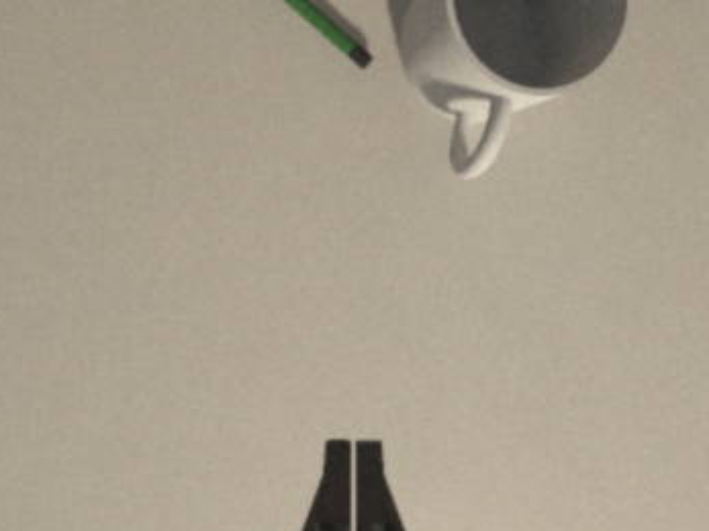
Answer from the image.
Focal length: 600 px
Query: The mug: lateral and vertical shift needed to align the TCP?
Result: Right by 0.09 m; up by 0.13 m.
Query: Along the gripper's pointing direction, how far is the fingertip plane from the mug?
Result: Around 0.23 m.
